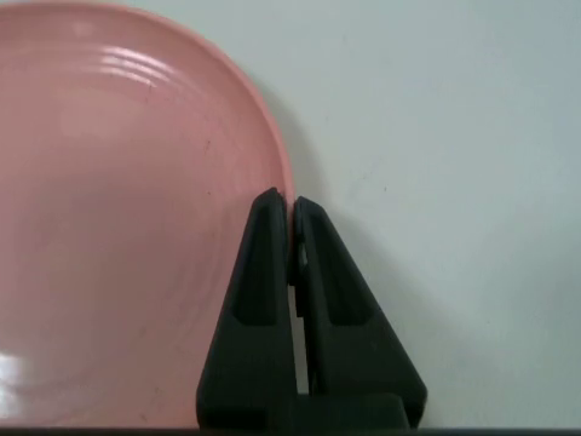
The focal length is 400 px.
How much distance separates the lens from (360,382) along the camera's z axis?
6.9 cm

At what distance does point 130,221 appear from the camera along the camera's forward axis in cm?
13.4

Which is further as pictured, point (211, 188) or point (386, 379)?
point (211, 188)

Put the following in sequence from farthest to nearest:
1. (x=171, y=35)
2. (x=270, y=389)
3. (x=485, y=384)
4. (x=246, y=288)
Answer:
(x=171, y=35)
(x=485, y=384)
(x=246, y=288)
(x=270, y=389)

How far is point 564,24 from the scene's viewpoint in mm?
160

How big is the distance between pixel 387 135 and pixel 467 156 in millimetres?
27

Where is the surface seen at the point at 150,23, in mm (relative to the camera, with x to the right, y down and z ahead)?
(-52, -73, 144)

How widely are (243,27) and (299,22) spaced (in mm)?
23

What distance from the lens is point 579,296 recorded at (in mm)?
120

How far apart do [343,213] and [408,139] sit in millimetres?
37

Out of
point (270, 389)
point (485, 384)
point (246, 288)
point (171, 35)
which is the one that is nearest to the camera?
point (270, 389)

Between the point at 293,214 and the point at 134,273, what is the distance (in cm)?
5.7

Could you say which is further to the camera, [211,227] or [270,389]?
[211,227]

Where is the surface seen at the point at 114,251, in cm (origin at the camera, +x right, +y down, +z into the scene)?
(-6.0, 1.1, 13.1)

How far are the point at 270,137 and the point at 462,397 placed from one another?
9.4 centimetres

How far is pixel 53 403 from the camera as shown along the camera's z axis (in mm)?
113

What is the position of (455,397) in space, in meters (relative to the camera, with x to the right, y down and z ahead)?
(0.044, 0.049, 0.111)

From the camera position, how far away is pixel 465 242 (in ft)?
0.417

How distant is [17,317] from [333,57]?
0.479ft

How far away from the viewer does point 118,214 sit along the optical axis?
13.4cm

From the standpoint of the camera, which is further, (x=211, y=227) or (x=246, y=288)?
(x=211, y=227)

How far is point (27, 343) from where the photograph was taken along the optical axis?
11.9cm

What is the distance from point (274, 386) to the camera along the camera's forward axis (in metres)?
0.067
